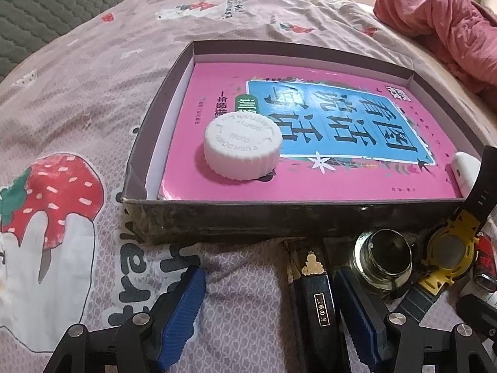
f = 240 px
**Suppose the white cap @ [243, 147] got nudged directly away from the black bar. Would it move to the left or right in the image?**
Left

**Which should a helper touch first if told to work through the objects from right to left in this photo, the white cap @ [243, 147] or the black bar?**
The black bar

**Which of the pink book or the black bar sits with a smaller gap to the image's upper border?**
The pink book

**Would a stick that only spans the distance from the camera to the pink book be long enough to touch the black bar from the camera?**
Yes

